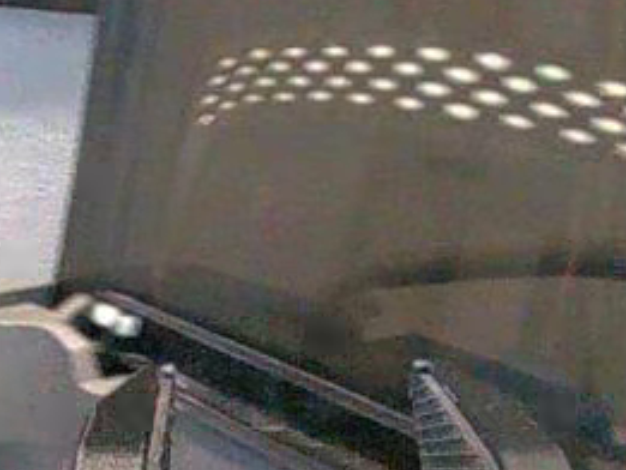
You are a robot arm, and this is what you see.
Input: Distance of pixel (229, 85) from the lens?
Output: Approximately 0.437 m.
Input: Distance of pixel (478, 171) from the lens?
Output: Approximately 0.362 m.
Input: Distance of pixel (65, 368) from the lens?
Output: Approximately 0.455 m.
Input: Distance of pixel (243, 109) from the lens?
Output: Approximately 0.432 m.
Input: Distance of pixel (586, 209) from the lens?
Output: Approximately 0.338 m.
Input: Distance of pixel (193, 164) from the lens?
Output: Approximately 0.454 m.
